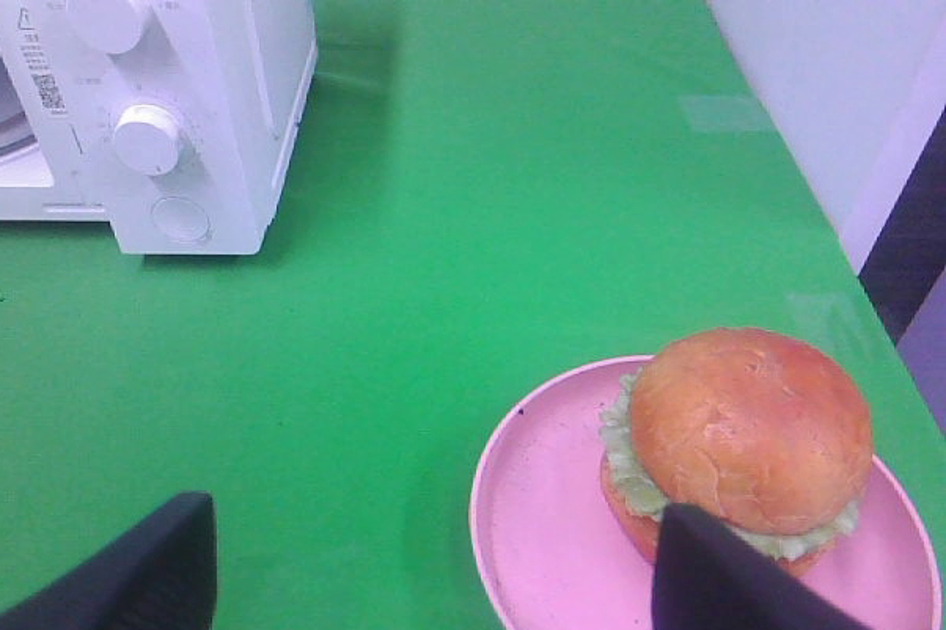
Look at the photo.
1. Using the camera on the wrist, should the hand be nudged up or down to point right at the microwave at (194, 110)?
Shift up, then it points at the microwave at (194, 110).
2. Relative to my fingertips, how far to the side is the pink plate at (546, 550)?
My estimate is 5.4 centimetres to the right.
3. How big is the gap between the gripper tips and the burger at (745, 429)?
approx 23.2 centimetres
4. hmm, the microwave at (194, 110)... left of my hand or right?
For the microwave at (194, 110), it's left.
